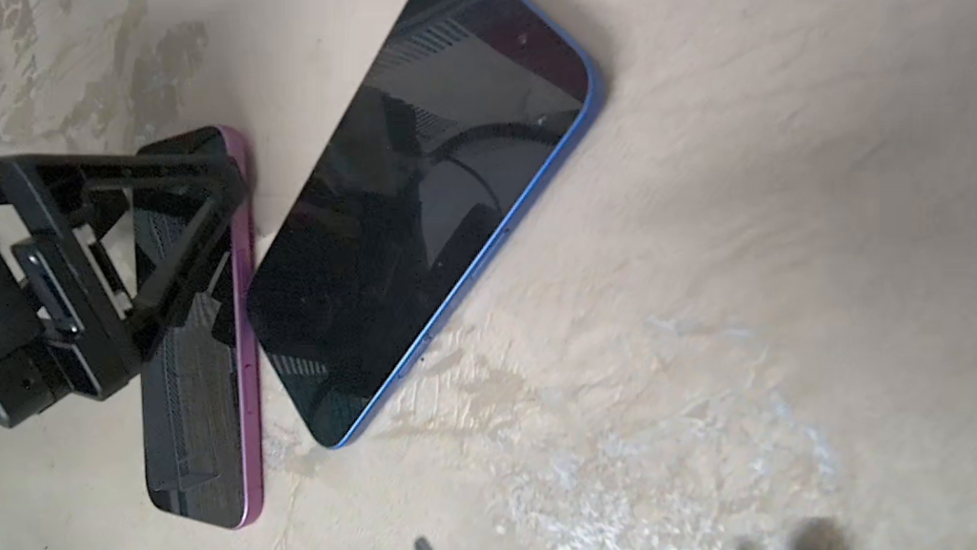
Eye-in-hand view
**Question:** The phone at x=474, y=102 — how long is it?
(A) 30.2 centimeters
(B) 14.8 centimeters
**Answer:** (B)

